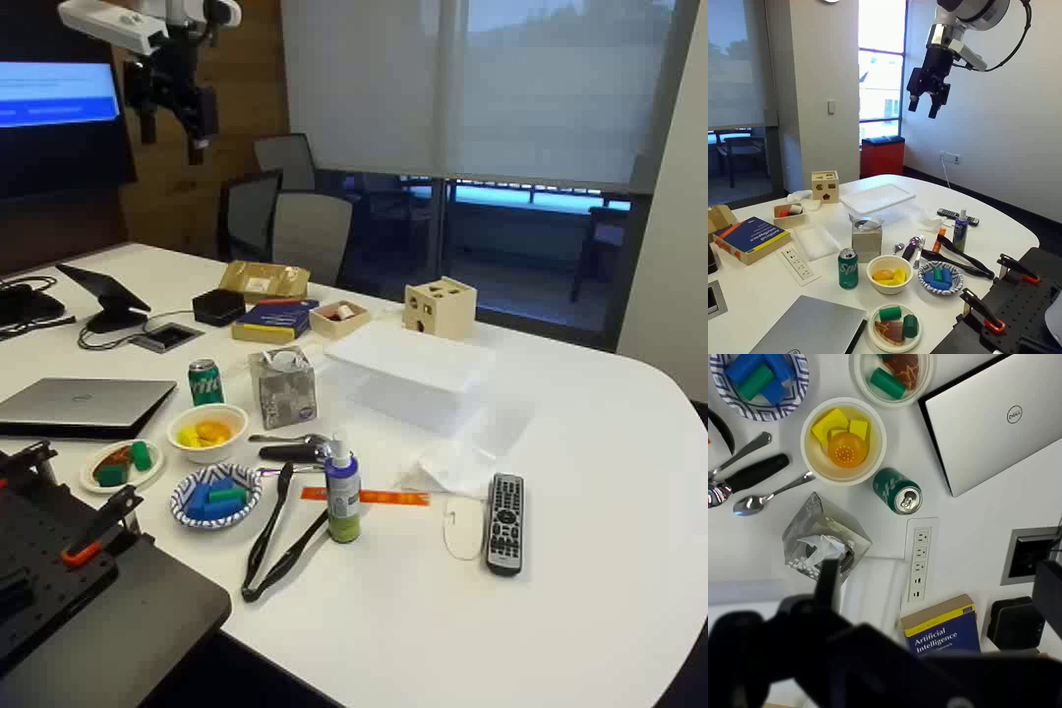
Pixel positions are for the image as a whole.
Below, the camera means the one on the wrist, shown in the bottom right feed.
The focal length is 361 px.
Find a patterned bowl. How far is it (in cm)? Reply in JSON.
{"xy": [760, 413], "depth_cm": 59.8}
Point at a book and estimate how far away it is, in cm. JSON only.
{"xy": [944, 634], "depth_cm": 90.2}
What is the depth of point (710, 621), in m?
0.721
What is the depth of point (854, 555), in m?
0.700
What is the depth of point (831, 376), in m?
0.636
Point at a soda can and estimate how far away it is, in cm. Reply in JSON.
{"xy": [895, 490], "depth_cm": 63.6}
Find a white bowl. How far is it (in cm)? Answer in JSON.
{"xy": [842, 475], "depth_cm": 67.2}
